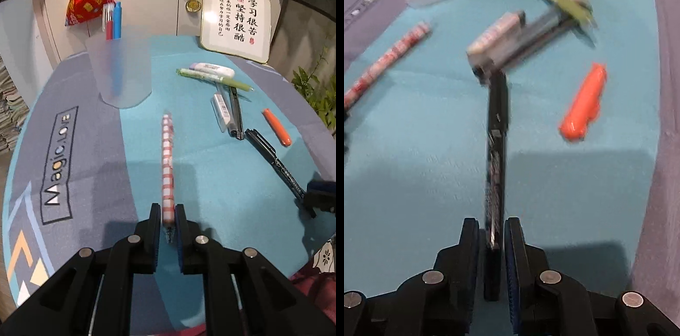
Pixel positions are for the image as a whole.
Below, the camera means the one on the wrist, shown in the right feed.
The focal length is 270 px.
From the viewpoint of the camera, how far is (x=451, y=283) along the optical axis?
7.6cm

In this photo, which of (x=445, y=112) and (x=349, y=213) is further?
(x=445, y=112)

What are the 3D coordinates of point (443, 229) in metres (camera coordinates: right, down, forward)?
(-0.036, 0.033, 0.136)

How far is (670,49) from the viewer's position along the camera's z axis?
186 mm

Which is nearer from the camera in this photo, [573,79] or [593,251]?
[593,251]

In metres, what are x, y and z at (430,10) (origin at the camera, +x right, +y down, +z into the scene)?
(-0.077, -0.153, 0.221)

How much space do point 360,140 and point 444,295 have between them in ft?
0.440

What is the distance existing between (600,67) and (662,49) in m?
0.078

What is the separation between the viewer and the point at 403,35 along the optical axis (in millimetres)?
207

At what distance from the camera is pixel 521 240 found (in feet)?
0.334

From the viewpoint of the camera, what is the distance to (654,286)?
117 millimetres

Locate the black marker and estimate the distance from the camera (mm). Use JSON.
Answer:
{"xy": [496, 164], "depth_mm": 144}

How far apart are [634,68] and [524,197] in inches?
5.09

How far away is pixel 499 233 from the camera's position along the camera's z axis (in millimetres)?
131

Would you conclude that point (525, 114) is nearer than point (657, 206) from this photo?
No

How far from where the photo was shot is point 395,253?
0.431ft

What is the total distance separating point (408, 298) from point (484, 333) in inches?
2.62

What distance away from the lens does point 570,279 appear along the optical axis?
78 millimetres
